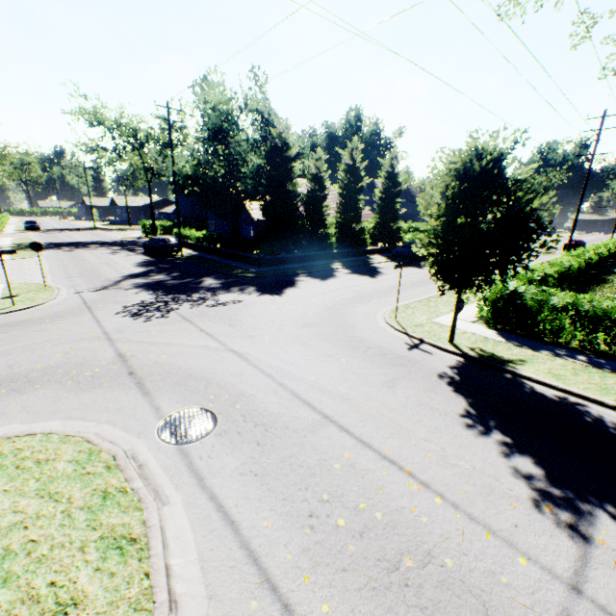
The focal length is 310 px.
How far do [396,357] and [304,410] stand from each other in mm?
3914

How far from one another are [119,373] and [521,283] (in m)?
14.3

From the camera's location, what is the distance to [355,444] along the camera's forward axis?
5.84m

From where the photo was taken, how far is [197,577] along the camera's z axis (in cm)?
364

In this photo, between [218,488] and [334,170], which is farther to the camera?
[334,170]

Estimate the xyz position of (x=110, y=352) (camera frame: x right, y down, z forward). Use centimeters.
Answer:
(-591, 134, 920)

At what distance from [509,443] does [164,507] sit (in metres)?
6.21

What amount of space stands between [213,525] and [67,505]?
2120mm

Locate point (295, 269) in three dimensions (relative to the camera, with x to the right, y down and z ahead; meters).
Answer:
(-0.97, -2.92, 23.08)

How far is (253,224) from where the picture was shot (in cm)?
3928

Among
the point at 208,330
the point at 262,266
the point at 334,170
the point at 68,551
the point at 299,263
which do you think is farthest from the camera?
the point at 334,170

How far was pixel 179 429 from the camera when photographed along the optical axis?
6.08 metres

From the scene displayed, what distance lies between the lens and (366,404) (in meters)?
7.05

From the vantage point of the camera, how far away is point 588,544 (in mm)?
4145

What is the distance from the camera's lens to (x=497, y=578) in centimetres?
372

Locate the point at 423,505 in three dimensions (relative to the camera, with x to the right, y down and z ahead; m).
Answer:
(1.73, 2.97, 4.62)

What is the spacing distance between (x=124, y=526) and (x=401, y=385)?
20.4 ft

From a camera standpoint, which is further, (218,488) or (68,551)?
(218,488)

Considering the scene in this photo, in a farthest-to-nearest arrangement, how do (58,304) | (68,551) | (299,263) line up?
(299,263) → (58,304) → (68,551)

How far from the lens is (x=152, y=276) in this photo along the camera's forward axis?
64.3 ft

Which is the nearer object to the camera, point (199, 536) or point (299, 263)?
point (199, 536)

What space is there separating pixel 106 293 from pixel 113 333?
6.24 m

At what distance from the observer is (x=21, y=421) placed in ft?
20.3
